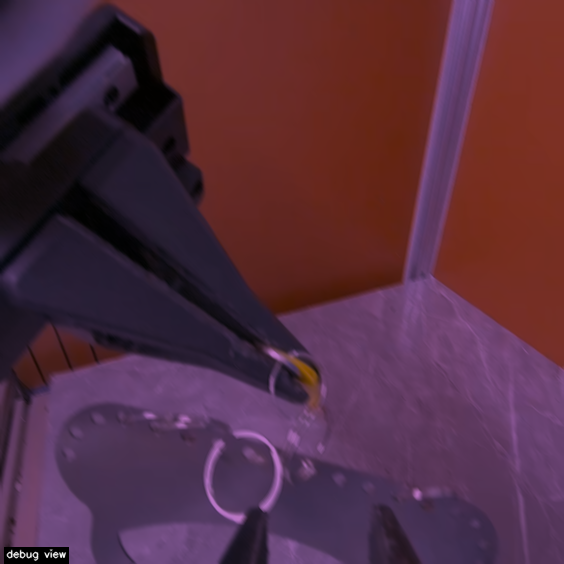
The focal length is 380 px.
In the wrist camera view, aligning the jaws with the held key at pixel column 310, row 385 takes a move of 1 mm left and 17 mm up.
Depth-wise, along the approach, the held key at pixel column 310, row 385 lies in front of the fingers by 30 mm.
